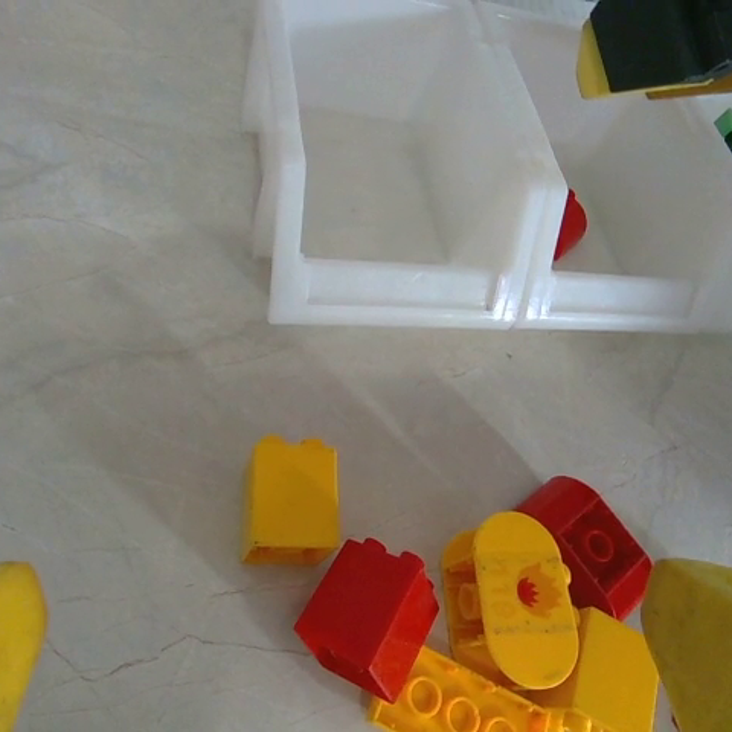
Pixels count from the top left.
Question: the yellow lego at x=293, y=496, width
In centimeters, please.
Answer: 3.3 centimeters or so.

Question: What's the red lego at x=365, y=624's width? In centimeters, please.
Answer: Maybe 4.3 centimeters.

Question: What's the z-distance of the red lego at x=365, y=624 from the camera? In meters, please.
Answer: It's about 0.197 meters away.

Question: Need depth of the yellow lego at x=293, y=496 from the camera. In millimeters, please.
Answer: It's 218 millimeters away.

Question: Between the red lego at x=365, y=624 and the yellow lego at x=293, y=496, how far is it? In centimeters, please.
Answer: Looks like 5.0 centimeters.

